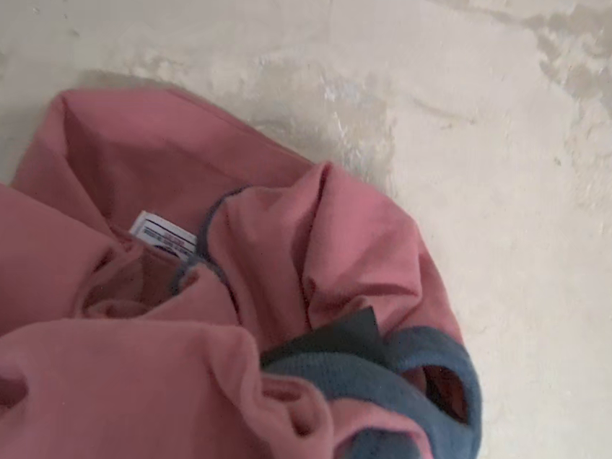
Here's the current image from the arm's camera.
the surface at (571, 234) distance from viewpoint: 24.9 cm
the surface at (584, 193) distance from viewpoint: 25.3 cm
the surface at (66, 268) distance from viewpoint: 15.5 cm
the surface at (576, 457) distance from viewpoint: 23.6 cm
